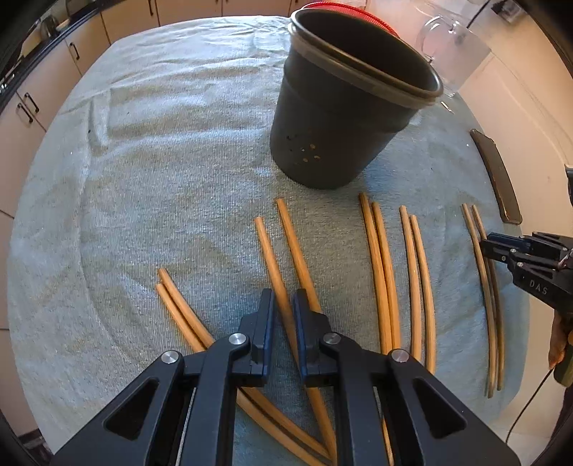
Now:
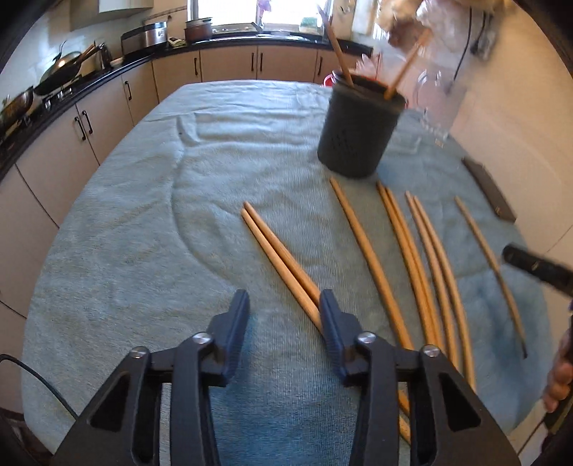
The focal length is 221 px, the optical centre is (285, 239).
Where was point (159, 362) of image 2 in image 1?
on the gripper
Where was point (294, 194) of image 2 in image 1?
[228, 239]
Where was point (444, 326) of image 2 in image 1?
hidden
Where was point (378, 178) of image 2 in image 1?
[363, 185]
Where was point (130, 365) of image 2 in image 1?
on the gripper
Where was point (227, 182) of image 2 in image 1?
[135, 227]
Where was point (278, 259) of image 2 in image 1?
hidden
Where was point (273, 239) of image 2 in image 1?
[201, 332]
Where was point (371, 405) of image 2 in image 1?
on the gripper
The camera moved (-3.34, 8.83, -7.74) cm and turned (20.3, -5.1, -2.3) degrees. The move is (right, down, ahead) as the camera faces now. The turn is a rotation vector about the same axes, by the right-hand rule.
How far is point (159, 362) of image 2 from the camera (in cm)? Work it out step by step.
Match in image 1: it moves with the camera, so can't triangulate
Depth by eye ≈ 6.1 cm
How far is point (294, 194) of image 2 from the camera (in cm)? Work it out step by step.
Match in image 1: (228, 239)
Lens distortion: small
Without the rotation = (228, 239) rotated by (-20.3, 5.1, 2.3) degrees = (244, 318)
Disparity in y = 318 − 194 = 124 px
Pixels from centre = 318 − 239 = 79 px
Depth = (focal length × move down − pixels from centre × move ahead) / disparity = (221 × 8.83 − 79 × (-7.74)) / 124 = (1951.43 − (-611.46)) / 124 = 2562.89 / 124 = 20.7 cm
